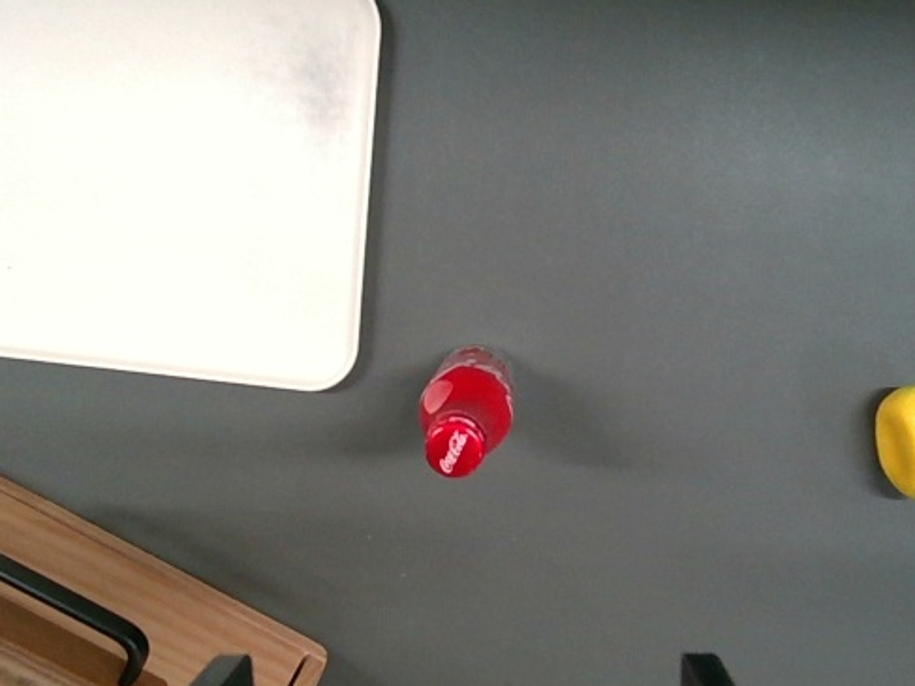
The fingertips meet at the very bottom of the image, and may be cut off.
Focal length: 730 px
Q1. Do the fingers need to come up or go down in the wrist cam's view to aim at the bottle?
A1. Up

Q2. How far must you still advance to be level with the bottle, in inches?
A2. Around 9.0 inches

